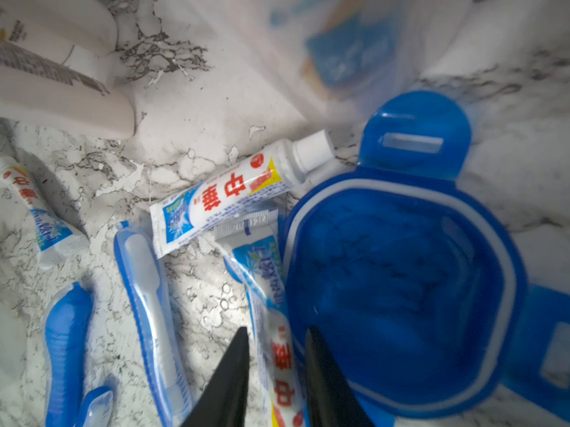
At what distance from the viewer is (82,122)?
118mm

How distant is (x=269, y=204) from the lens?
0.111 metres

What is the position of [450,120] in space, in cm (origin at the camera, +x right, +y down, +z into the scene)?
(5.5, -2.9, 8.1)

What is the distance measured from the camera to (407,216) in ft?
0.290

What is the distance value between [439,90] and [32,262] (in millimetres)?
294

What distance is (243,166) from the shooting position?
0.318 feet

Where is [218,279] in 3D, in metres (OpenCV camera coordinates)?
(-0.035, 0.032, 0.126)

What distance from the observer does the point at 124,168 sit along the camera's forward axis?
14.7 cm

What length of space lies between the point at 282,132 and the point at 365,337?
0.291 ft

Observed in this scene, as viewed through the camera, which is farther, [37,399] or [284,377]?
[37,399]

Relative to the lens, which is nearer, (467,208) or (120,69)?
(467,208)

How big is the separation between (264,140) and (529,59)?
3.80 inches

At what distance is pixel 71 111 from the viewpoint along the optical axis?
11.2 cm

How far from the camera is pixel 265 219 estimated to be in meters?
0.102

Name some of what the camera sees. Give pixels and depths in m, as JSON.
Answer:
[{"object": "lid", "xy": [406, 295], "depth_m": 0.092}, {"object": "tube", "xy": [273, 295], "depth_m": 0.091}]

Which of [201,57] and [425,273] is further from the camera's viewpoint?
[201,57]

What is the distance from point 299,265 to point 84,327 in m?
0.164

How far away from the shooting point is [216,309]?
12.7cm
